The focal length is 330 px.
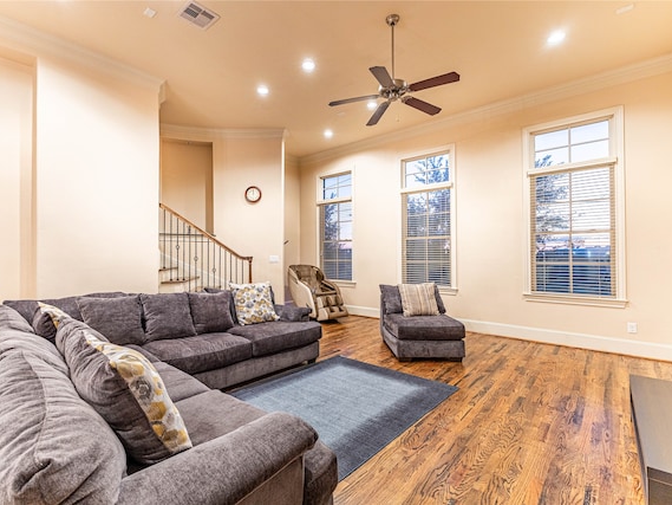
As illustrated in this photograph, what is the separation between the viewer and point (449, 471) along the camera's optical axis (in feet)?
6.45

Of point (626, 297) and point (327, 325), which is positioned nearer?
point (626, 297)

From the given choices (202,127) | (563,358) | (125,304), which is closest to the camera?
(125,304)

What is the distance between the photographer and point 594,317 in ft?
14.4

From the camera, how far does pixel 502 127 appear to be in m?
5.07

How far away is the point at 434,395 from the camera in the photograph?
295 cm

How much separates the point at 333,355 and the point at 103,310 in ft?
8.15

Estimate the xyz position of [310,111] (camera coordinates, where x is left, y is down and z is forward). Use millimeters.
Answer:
(418, -2192, 5165)

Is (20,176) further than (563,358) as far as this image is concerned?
No

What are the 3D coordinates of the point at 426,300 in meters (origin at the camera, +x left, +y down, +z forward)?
(-1.16, 0.62, 4.35)

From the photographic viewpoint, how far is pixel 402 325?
385cm

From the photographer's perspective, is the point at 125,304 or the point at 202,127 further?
the point at 202,127

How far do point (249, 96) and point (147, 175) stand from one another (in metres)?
1.79

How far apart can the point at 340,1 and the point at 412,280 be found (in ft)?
14.3

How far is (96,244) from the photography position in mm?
3507

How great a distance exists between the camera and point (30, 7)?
283 centimetres

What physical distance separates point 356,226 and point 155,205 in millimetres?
3789

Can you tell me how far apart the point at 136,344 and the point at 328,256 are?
4880 mm

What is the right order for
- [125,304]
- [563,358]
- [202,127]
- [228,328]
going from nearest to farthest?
[125,304] → [228,328] → [563,358] → [202,127]

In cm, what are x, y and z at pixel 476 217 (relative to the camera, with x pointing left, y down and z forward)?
(-218, -55, 530)

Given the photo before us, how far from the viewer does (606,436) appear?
2.35 meters

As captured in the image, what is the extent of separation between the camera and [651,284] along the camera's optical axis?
408cm

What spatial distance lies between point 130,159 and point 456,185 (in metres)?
4.68
